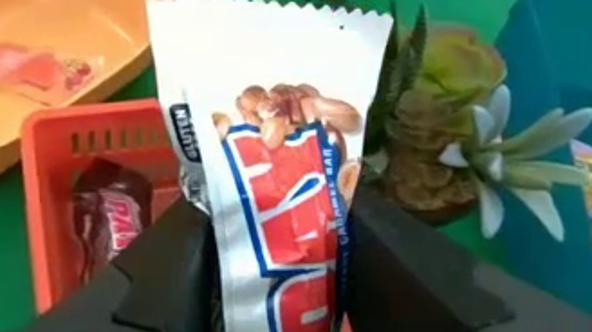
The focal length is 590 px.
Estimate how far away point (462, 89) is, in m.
0.25
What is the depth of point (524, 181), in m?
0.22
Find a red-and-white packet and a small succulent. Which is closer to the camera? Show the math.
Red-and-white packet: at (268, 64), depth ≈ 9.7 cm
Small succulent: at (499, 159), depth ≈ 21.9 cm
Comparison: 9.7 < 21.9
Closer to the camera: red-and-white packet
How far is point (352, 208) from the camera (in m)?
0.09
